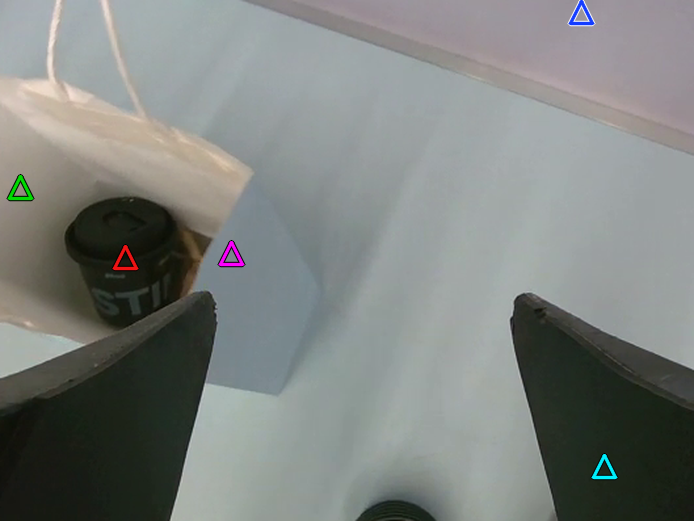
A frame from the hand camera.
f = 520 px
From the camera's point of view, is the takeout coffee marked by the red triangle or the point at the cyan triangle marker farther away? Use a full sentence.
Depth comparison of the point at the cyan triangle marker and the takeout coffee marked by the red triangle: the farther is the takeout coffee marked by the red triangle.
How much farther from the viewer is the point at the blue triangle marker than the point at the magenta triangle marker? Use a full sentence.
The front-to-back separation from the point at the magenta triangle marker back to the point at the blue triangle marker is 18.6 centimetres.
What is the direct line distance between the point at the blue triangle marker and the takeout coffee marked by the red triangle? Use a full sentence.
The Euclidean distance from the point at the blue triangle marker to the takeout coffee marked by the red triangle measures 47.1 centimetres.
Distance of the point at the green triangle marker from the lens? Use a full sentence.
The camera sees the point at the green triangle marker at a depth of 39.1 centimetres.
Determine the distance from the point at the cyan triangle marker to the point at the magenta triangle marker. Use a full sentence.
The estimated distance from the point at the magenta triangle marker to the point at the cyan triangle marker is 22.6 centimetres.
